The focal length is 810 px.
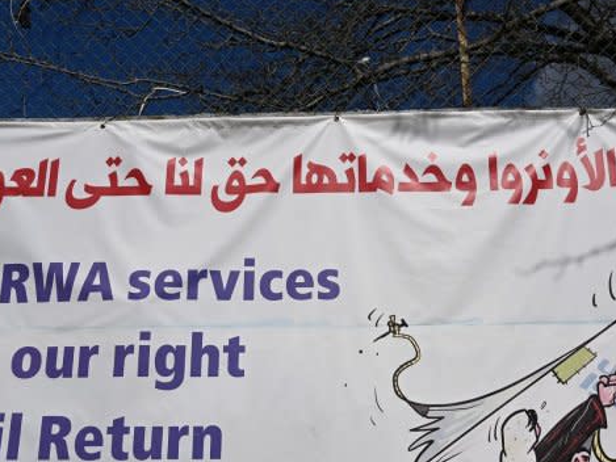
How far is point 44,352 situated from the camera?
309 centimetres

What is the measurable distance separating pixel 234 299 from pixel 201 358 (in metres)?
0.26

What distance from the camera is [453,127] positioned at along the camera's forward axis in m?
3.30

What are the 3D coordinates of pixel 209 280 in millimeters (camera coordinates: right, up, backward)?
(-378, -191, -3143)

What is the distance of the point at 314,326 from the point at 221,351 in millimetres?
360

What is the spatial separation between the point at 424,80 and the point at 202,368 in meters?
1.81

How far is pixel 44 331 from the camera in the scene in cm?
312

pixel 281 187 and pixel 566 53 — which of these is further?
pixel 566 53

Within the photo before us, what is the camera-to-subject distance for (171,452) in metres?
2.92

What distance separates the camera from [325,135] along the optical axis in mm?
3351

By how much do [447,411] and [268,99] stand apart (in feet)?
7.80

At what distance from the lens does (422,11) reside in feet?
14.2

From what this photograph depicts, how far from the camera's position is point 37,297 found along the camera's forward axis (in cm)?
318

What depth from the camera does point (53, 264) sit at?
10.6ft

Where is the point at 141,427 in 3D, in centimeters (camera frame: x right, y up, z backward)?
(-61, -72, -296)

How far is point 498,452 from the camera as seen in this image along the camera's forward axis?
285 cm

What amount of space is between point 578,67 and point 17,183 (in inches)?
118

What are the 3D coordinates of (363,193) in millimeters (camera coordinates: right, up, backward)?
(220, 148, -3231)

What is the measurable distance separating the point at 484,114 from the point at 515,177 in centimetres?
30

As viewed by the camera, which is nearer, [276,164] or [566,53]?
[276,164]
